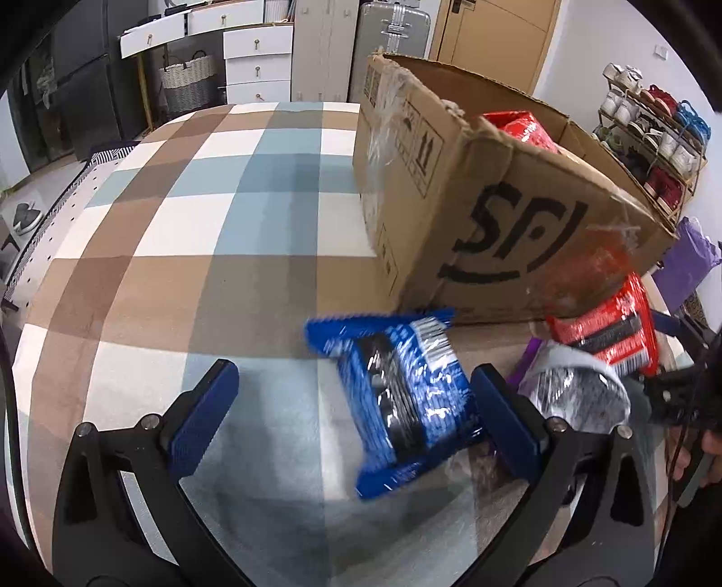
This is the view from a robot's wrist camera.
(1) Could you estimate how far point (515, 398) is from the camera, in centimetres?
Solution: 8 centimetres
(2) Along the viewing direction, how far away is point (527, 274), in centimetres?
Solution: 12 centimetres
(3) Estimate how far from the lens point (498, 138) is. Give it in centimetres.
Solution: 7 centimetres
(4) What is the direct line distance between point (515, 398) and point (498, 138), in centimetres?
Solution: 8 centimetres
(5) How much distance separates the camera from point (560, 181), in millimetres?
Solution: 74 millimetres
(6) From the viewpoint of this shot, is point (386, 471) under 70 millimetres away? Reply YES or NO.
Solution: NO
